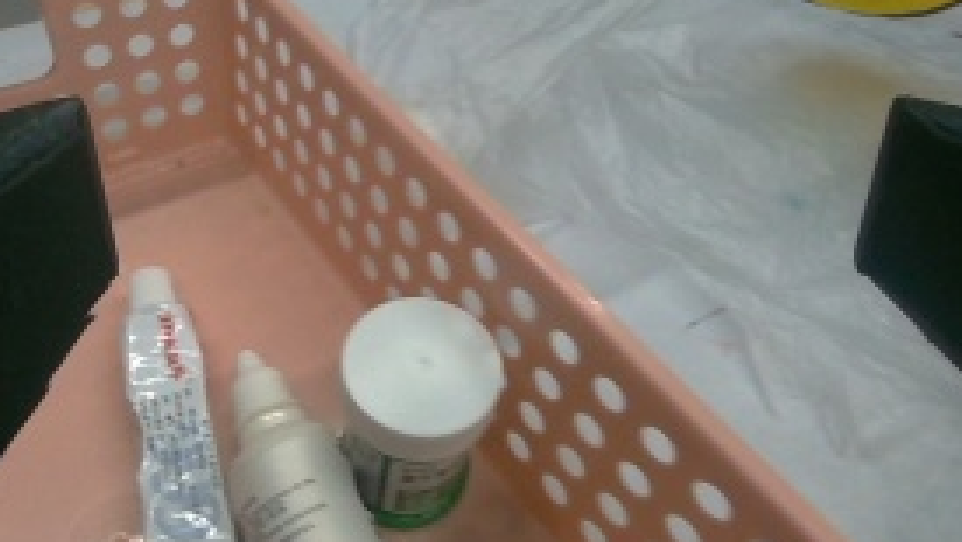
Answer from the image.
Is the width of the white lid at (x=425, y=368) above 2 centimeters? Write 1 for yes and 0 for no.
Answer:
1
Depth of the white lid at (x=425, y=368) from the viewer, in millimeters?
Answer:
187 millimeters.
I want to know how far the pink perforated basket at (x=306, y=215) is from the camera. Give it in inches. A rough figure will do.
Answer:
11 inches.
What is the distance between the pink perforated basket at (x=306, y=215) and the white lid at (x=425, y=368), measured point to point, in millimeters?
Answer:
106 millimeters.
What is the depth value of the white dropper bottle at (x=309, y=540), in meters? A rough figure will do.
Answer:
0.18 meters.
